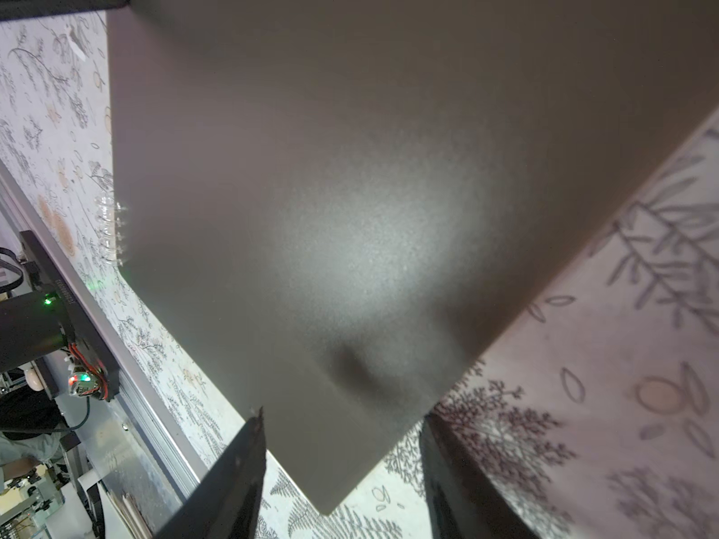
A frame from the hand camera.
Operator: How far does the spot at pixel [305, 480] lie from the point of view of this shot? (in cm)
Robot: 14.8 centimeters
Operator: Can you measure the spot at pixel [305, 480] to the spot at pixel [225, 101]? (in cm)
Robot: 15.7 centimeters
Operator: Depth to the spot at pixel [175, 128], please. (in cm)
Robot: 11.6 centimeters
Operator: Which is nearer to the camera, would you say: the spot at pixel [564, 398] or the spot at pixel [208, 347]?
Robot: the spot at pixel [564, 398]
Operator: Depth of the spot at pixel [225, 101] minus depth of the spot at pixel [511, 109]? (in cm)
Robot: 3.6 centimeters
Operator: Is the spot at pixel [569, 492] nearer than 3.3 centimeters to the camera or not?
Robot: nope
